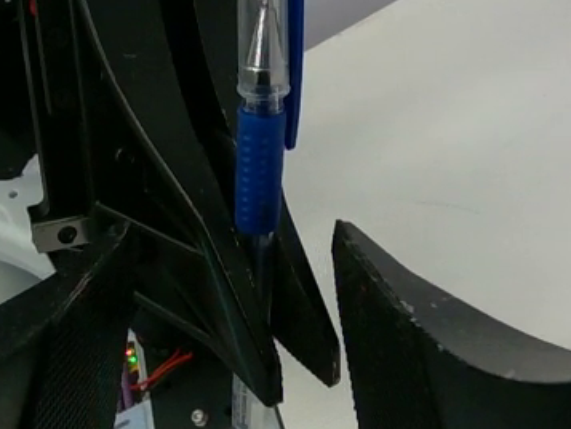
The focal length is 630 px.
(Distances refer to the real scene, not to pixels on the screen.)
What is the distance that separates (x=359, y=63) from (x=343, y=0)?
0.128 m

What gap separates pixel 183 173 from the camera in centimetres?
14.8

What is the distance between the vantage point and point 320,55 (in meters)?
0.635

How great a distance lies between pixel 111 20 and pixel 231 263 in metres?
0.066

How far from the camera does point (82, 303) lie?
101mm

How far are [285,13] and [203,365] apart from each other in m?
0.359

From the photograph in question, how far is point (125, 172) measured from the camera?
0.577 ft

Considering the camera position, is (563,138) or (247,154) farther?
(563,138)

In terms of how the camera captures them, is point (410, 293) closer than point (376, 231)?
Yes

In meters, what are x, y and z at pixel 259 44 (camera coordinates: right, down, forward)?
(-0.005, -0.032, 0.115)

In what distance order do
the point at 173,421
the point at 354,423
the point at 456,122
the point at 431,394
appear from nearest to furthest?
the point at 431,394
the point at 354,423
the point at 173,421
the point at 456,122

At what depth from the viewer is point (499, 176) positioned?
0.456 m

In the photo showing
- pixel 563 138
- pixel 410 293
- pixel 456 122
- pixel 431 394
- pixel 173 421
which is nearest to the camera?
pixel 431 394

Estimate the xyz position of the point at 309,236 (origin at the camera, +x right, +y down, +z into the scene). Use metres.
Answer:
(0.018, 0.016, 0.492)

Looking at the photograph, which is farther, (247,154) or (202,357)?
(202,357)

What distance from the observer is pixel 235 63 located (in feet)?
0.531

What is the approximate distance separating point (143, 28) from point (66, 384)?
0.302ft

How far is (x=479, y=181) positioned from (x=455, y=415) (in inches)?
16.15

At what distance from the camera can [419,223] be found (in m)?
0.459

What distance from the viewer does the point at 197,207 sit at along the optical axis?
146 mm

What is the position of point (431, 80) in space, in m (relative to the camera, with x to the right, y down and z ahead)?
(0.126, -0.117, 0.546)

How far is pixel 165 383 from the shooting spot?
445 mm

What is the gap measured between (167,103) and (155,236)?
0.039 m
